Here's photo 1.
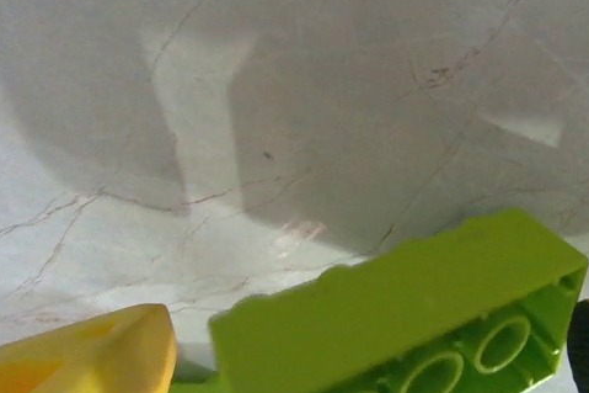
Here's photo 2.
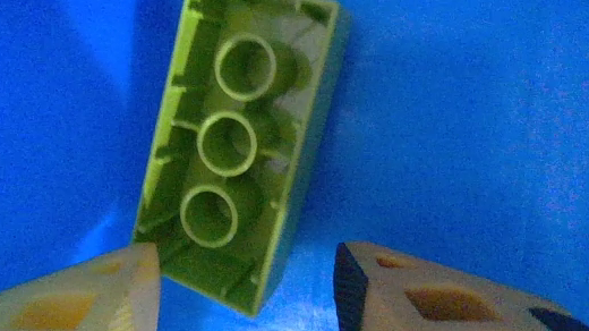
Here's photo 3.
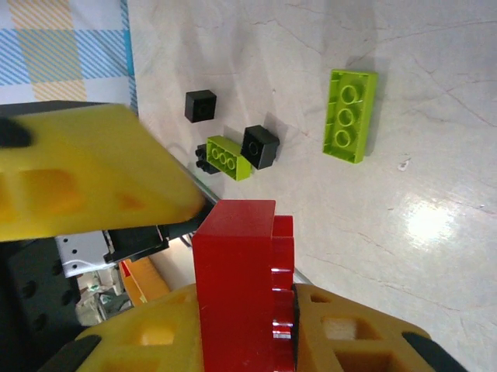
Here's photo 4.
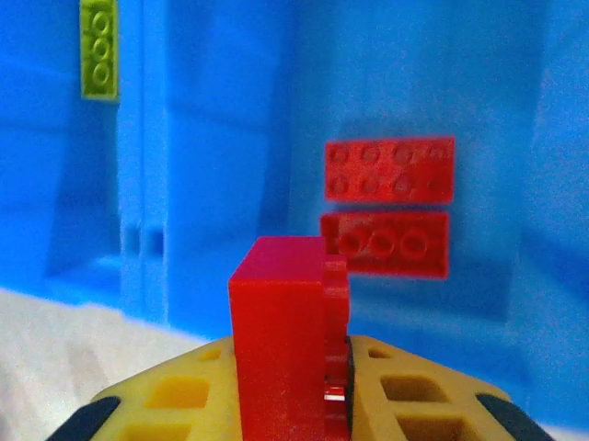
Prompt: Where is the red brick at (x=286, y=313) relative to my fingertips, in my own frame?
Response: 2 mm to the left; 24 mm up; 11 mm back

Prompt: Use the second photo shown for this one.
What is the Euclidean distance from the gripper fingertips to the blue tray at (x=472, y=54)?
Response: about 66 mm

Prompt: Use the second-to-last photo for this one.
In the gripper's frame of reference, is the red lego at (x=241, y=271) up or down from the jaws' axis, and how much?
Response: 21 mm up

